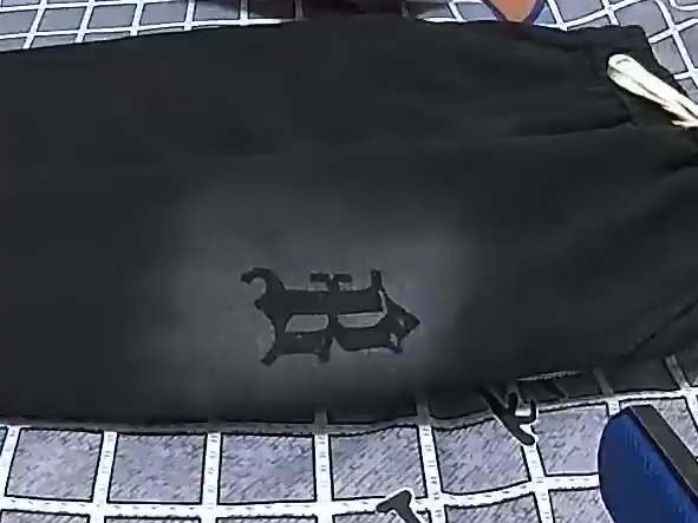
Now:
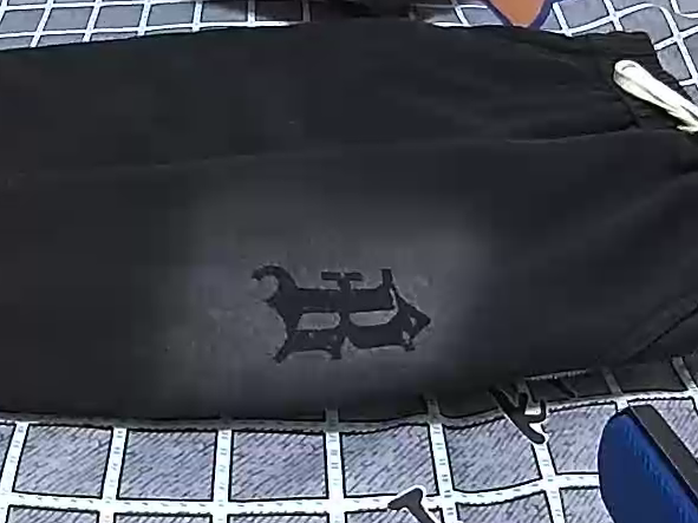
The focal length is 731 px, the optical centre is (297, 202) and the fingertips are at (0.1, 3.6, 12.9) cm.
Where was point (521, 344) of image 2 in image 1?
[512, 345]
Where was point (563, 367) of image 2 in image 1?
[555, 368]
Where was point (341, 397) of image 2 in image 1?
[330, 399]
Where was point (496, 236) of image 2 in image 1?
[487, 236]
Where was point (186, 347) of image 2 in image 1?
[175, 350]
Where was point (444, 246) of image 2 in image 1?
[435, 246]
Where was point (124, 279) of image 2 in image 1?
[114, 282]
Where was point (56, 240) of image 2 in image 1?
[45, 251]
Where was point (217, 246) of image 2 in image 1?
[207, 248]
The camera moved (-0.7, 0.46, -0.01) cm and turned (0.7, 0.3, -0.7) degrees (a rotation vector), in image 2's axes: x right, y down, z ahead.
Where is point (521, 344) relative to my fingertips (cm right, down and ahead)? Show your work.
Match in image 1: (512, 345)
Lens distortion: too large to triangulate
Depth by eye ≈ 28.2 cm
Right of the camera ≈ 9.1 cm
Down from the camera ≈ 5.8 cm
From the fingertips = (right, down, depth) − fingertips = (9.1, 5.8, 28.2) − (0.1, 3.6, 12.9) = (9.0, 2.2, 15.3) cm
Would closing now pinch that exact spot? no
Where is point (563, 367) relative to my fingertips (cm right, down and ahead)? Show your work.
Match in image 1: (555, 368)
Lens distortion: too large to triangulate
Depth by eye ≈ 27.9 cm
Right of the camera ≈ 10.9 cm
Down from the camera ≈ 6.8 cm
From the fingertips = (right, down, depth) − fingertips = (10.9, 6.8, 27.9) − (0.1, 3.6, 12.9) = (10.8, 3.2, 15.0) cm
Would closing now pinch that exact spot? no
